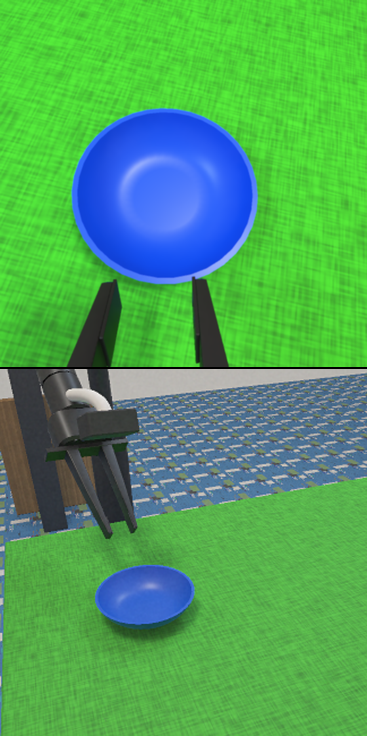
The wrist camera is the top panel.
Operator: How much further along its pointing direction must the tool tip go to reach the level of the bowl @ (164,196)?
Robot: 88 millimetres
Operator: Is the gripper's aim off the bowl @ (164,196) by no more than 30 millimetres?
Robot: yes
